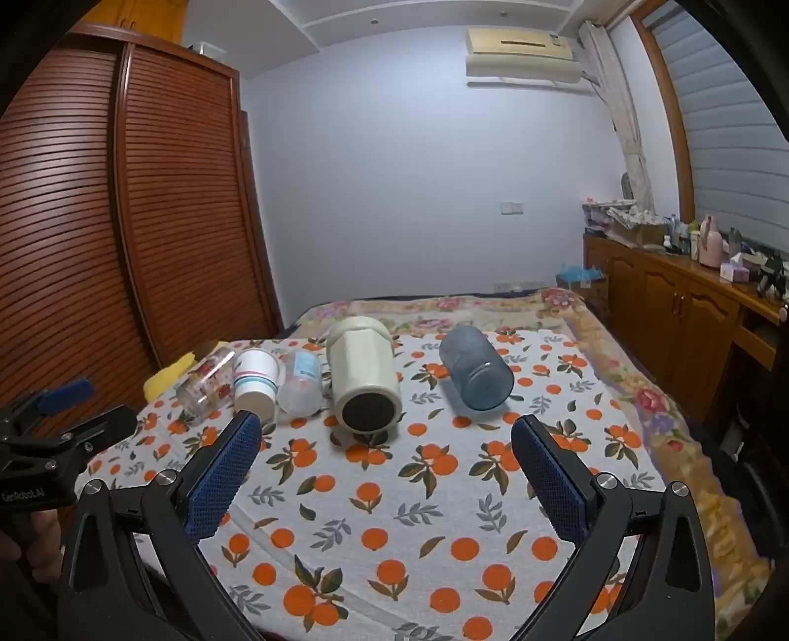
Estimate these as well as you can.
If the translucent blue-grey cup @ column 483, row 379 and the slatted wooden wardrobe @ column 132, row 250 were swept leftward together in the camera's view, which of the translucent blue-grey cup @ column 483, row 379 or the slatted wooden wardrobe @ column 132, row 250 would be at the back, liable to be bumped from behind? the translucent blue-grey cup
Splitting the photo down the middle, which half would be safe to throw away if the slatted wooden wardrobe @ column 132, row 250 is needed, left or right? right
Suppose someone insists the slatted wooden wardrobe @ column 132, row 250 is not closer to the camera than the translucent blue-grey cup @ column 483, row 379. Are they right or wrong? right
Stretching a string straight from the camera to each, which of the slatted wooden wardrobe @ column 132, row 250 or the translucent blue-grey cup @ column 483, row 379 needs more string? the slatted wooden wardrobe
